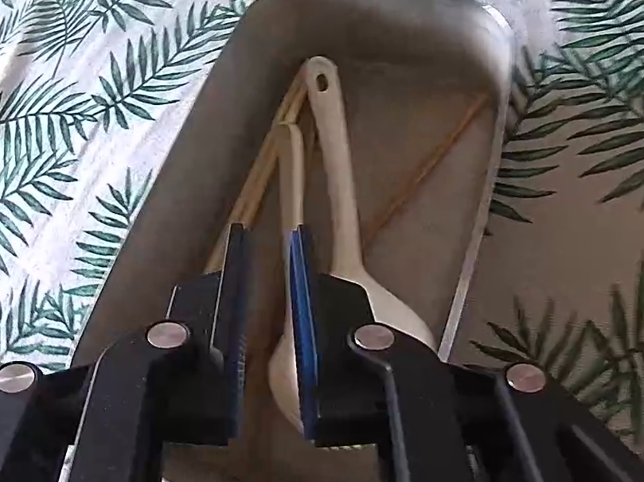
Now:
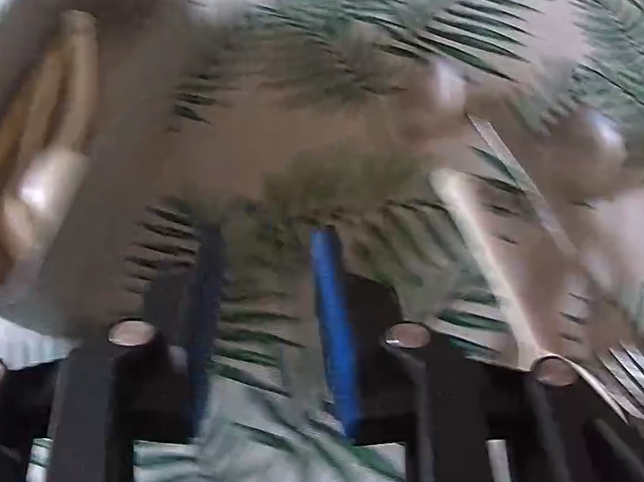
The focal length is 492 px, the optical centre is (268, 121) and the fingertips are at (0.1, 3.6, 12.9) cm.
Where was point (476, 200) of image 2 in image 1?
out of view
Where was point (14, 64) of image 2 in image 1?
[233, 126]
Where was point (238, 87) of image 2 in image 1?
[551, 171]
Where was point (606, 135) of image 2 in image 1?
out of view
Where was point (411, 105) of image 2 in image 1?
out of view
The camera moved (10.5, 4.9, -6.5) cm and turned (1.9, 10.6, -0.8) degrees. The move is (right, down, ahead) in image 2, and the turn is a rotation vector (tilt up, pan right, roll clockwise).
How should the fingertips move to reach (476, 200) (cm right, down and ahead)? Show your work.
Match in image 1: out of view, so can't triangulate
Depth ≈ 21.2 cm
Right of the camera ≈ 9.7 cm
Down from the camera ≈ 3.7 cm
From the fingertips = (right, down, depth) - fingertips = (9.7, 3.7, 21.2) - (0.1, 3.6, 12.9) = (9.6, 0.1, 8.3) cm
Between the fingers? no
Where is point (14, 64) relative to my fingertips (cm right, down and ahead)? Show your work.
Match in image 1: (233, 126)
Lens distortion: too large to triangulate
Depth ≈ 28.7 cm
Right of the camera ≈ -16.4 cm
Down from the camera ≈ -3.7 cm
From the fingertips = (right, down, depth) - fingertips = (-16.4, -3.7, 28.7) - (0.1, 3.6, 12.9) = (-16.5, -7.3, 15.8) cm
Between the fingers? no
